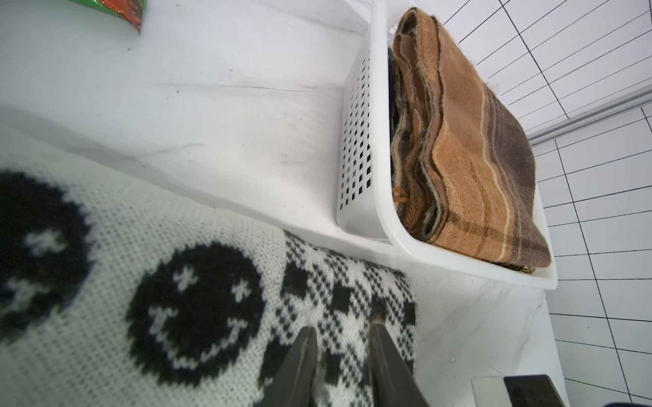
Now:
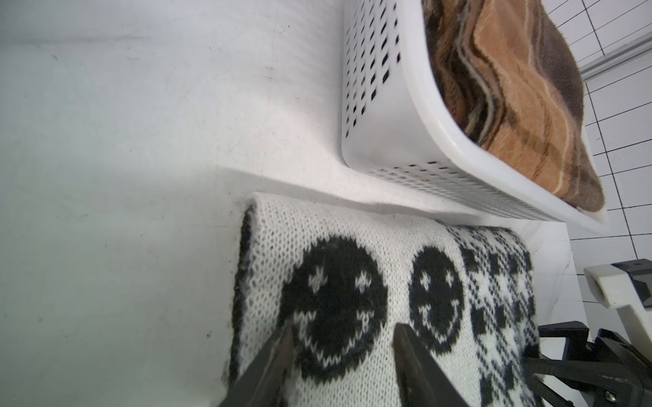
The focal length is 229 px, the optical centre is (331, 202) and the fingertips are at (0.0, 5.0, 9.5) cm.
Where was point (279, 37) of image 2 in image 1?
[292, 129]
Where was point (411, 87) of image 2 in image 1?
[378, 210]
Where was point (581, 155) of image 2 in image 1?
[523, 228]
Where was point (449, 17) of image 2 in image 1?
[416, 136]
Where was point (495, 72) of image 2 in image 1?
[444, 184]
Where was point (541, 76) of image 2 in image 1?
[493, 164]
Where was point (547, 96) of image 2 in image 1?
[494, 184]
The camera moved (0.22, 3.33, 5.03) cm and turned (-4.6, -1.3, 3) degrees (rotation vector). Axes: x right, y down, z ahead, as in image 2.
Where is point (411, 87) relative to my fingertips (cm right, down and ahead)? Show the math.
Same point in image 1: (378, 210)
Lens distortion: small
Without the rotation = (378, 210) rotated by (4.6, 1.3, -3) degrees = (383, 189)
Shift in y = 189 − 87 = 102 px
Pixels from centre = 189 − 202 = -13 px
Depth = (focal length × move down − pixels from centre × move ahead) ÷ shift = (229 × 3.33 − (-13) × 5.03) ÷ 102 = (762.57 − (-65.39)) ÷ 102 = 827.96 ÷ 102 = 8.1 cm
Right of the camera ≈ 2.8 cm
Down from the camera ≈ -3.8 cm
From the fingertips = (right, down, depth) − fingertips = (2.8, -3.8, 8.1) − (0.0, 5.0, 9.5) = (2.8, -8.8, -1.4) cm
Between the fingers? no
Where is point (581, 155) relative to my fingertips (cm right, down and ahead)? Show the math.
Same point in image 1: (523, 228)
Lens distortion: small
Without the rotation = (523, 228) rotated by (4.6, 1.3, -3) degrees = (532, 199)
Shift in x = 532 − 581 = -49 px
Pixels from centre = 532 − 331 = 201 px
Depth = (focal length × move right − pixels from centre × move ahead) ÷ shift = (229 × 0.22 − 201 × 5.03) ÷ (-49) = (50.38 − 1011.03) ÷ (-49) = -960.65 ÷ (-49) = 19.6 cm
Right of the camera ≈ 21.5 cm
Down from the camera ≈ -3.8 cm
From the fingertips = (right, down, depth) − fingertips = (21.5, -3.8, 19.6) − (0.0, 5.0, 9.5) = (21.5, -8.8, 10.1) cm
Between the fingers? no
